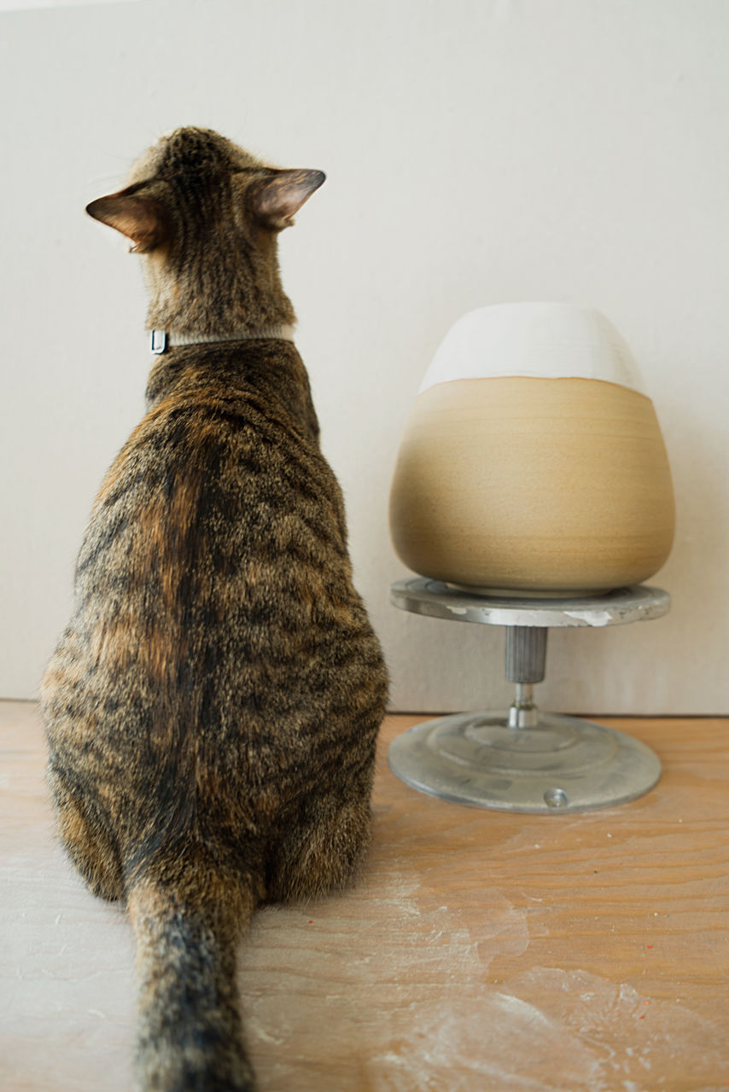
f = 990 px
The width of the ceramic vase @ <533, 459> is 187 mm.
The picture puts the ceramic vase @ <533, 459> at a depth of 624 mm.
At full length, the circular metal plate @ <526, 607> measures close to 179 mm.
